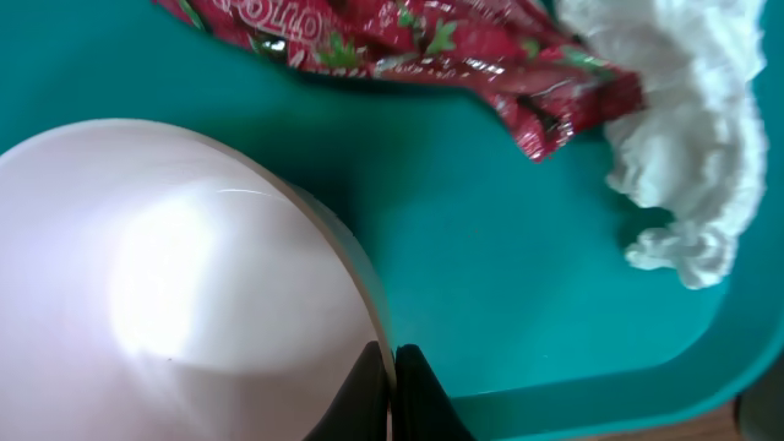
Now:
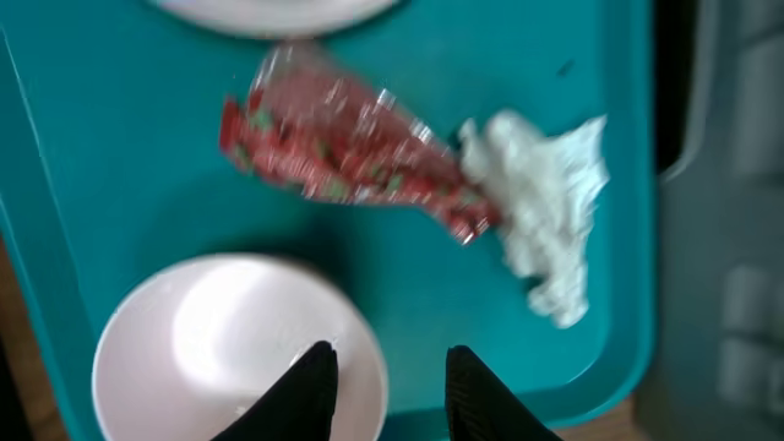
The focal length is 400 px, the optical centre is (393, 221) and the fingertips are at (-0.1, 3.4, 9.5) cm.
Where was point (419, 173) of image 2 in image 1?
[489, 17]
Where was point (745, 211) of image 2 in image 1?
out of view
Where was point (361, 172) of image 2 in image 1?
[385, 16]
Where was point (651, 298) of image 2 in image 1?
out of view
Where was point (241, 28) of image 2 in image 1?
out of view
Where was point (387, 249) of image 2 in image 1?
[419, 163]
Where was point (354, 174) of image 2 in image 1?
[372, 20]
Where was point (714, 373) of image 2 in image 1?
out of view
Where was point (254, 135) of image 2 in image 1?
out of view
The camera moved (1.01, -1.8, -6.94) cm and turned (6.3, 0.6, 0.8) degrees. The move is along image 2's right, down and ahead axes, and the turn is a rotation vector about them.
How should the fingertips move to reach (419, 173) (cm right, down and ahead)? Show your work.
Match in image 1: (489, 17)
Lens distortion: small
With the camera's turn undone = (489, 17) rotated by (-6.3, -0.6, -0.8) degrees = (478, 69)
Disparity in y = 69 - 173 = -104 px
Pixels from centre = 69 - 221 = -152 px
Depth = (focal length * move down - pixels from centre * move ahead) / disparity = (400 * (-1.8) - (-152) * (-6.94)) / (-104) = (-720 - 1054.88) / (-104) = -1774.88 / (-104) = 17.1 cm
Right of the camera = (x - centre x) * depth / focal length = (419 - 393) * 17.1 / 400 = 1.1 cm
Down from the camera = (y - centre y) * depth / focal length = (173 - 221) * 17.1 / 400 = -2.1 cm
From the fingertips = (right, down, depth) - fingertips = (1.1, -2.1, 17.1) - (-0.1, 3.4, 9.5) = (1.2, -5.5, 7.6) cm
Would the fingertips close on that exact spot? no
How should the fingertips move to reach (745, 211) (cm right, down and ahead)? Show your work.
Match in image 1: out of view, so can't triangulate
Depth by eye ~ 15.3 cm
Right of the camera ~ 13.7 cm
Down from the camera ~ -0.4 cm
From the fingertips = (right, down, depth) - fingertips = (13.7, -0.4, 15.3) - (-0.1, 3.4, 9.5) = (13.8, -3.8, 5.8) cm
Would the fingertips close on that exact spot? no
